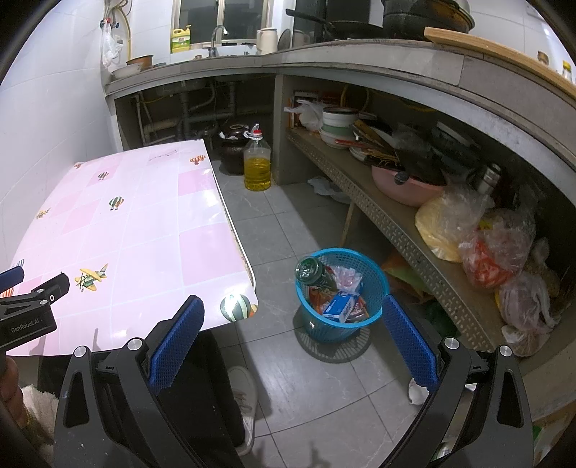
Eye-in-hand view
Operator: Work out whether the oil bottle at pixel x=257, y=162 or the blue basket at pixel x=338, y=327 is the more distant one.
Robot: the oil bottle
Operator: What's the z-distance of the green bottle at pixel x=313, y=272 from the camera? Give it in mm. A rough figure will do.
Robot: 511 millimetres
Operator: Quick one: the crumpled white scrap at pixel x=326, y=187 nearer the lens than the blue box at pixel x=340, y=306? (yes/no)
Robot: no
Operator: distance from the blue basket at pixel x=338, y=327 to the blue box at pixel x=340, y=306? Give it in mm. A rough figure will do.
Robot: 53 millimetres
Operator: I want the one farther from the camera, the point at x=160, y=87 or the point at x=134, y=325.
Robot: the point at x=160, y=87
